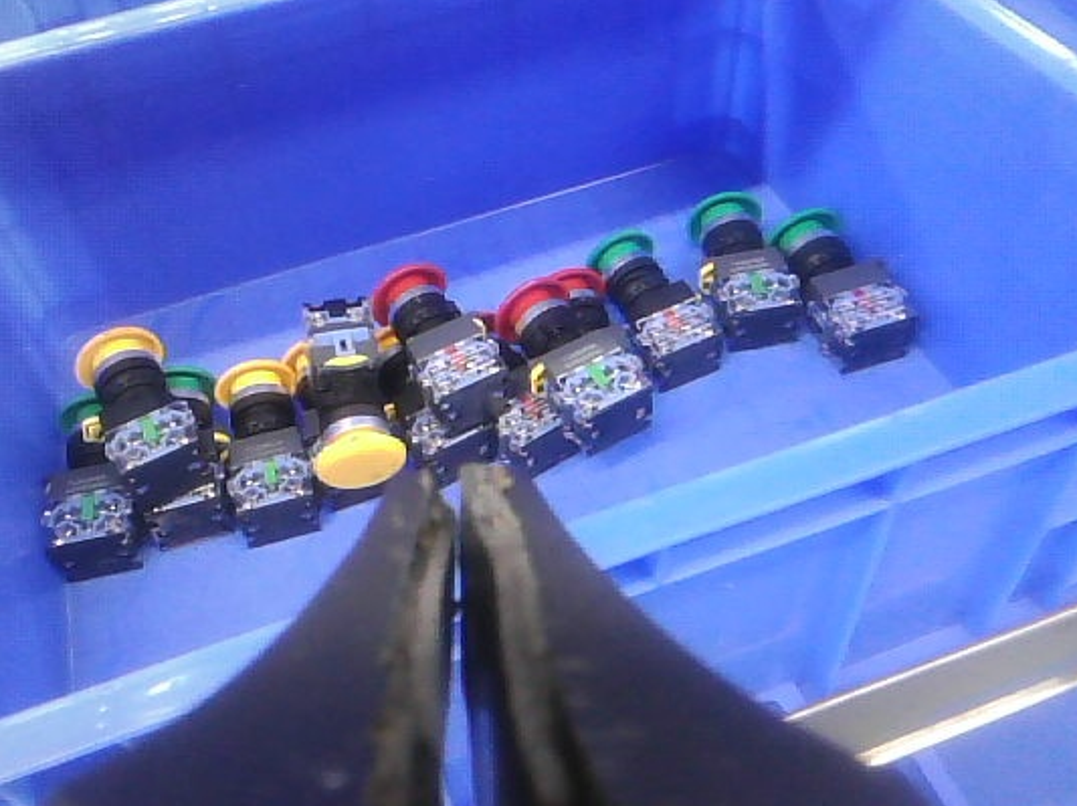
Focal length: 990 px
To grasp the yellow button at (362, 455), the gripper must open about 37 mm.
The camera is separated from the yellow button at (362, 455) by 402 mm.
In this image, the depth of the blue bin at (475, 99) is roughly 510 mm.
